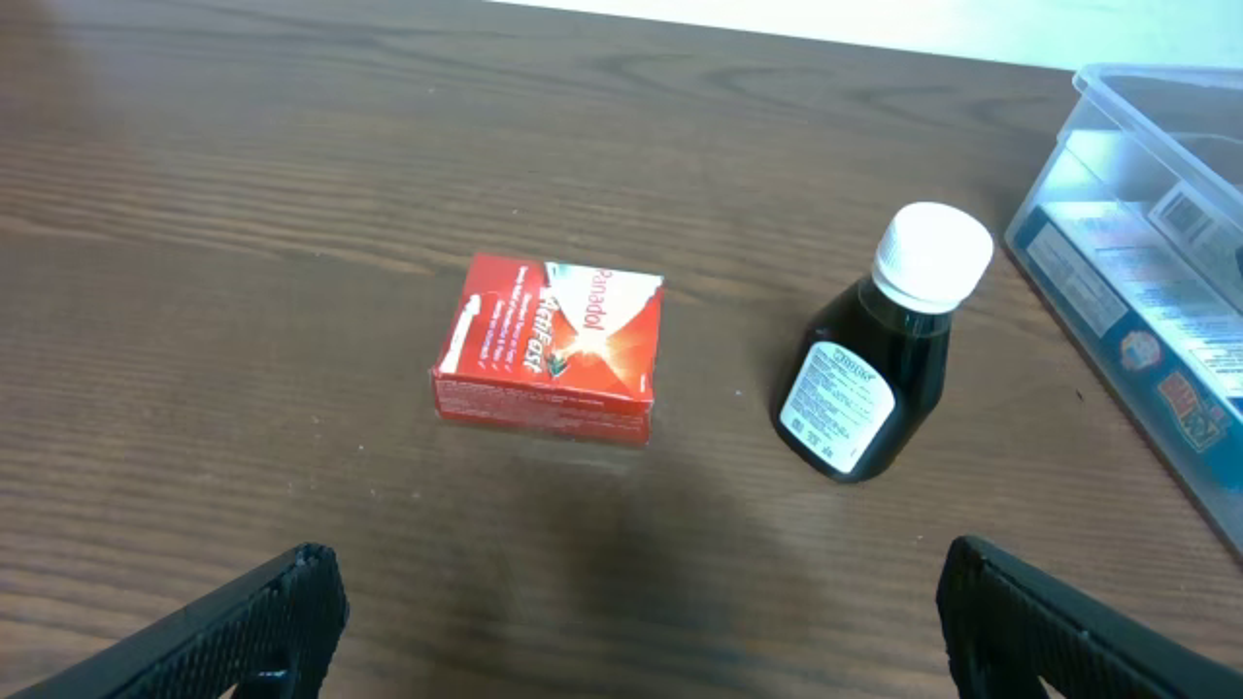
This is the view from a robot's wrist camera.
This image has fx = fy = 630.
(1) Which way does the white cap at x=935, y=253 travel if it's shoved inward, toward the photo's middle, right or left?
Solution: left
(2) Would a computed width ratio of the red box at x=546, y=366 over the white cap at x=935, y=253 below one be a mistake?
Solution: yes
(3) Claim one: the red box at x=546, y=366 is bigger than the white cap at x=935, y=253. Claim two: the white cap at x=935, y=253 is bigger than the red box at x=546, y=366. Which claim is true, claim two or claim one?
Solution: claim one
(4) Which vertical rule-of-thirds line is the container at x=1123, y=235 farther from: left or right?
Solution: left
